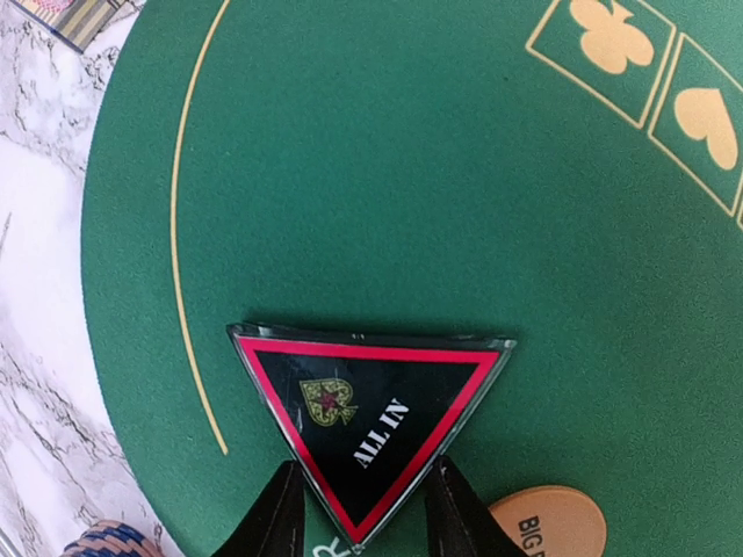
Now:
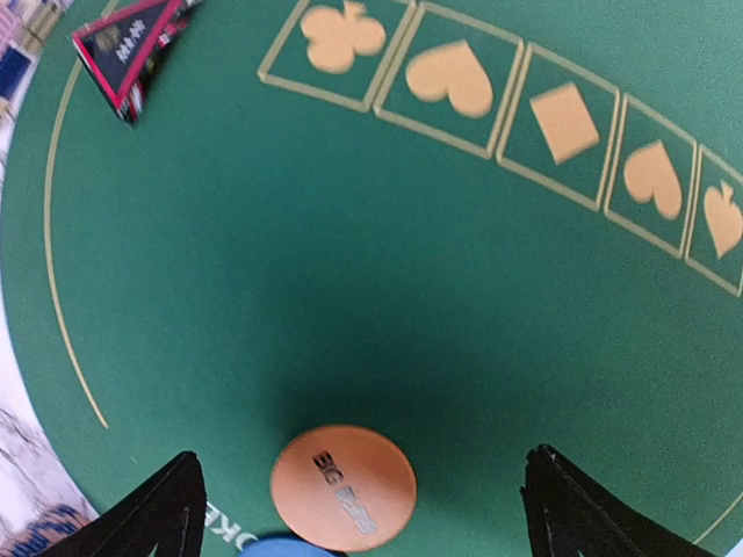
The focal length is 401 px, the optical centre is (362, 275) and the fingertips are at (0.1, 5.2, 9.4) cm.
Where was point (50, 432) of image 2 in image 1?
[127, 437]
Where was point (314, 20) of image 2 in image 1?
[582, 6]
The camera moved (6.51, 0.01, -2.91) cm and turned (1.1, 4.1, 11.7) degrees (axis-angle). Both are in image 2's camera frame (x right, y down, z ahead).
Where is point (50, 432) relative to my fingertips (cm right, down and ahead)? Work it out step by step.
Same point in image 1: (127, 437)
Lens distortion: too large to triangulate
Depth ≈ 12.6 cm
Right of the camera ≈ -13.3 cm
Down from the camera ≈ 6.7 cm
From the fingertips = (right, down, depth) − fingertips = (-13.3, 6.7, 12.6) − (0.1, 5.2, 9.4) = (-13.4, 1.5, 3.2) cm
Is that point where the fingertips would close? no
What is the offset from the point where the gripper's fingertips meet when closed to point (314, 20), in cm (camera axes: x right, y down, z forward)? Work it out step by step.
Same point in image 1: (582, 6)
Lens distortion: too large to triangulate
Depth ≈ 13.3 cm
Right of the camera ≈ -1.9 cm
Down from the camera ≈ -9.9 cm
From the fingertips = (right, down, depth) − fingertips = (-1.9, -9.9, 13.3) − (0.1, 5.2, 9.4) = (-2.0, -15.1, 3.9) cm
Is that point where the fingertips would close? no
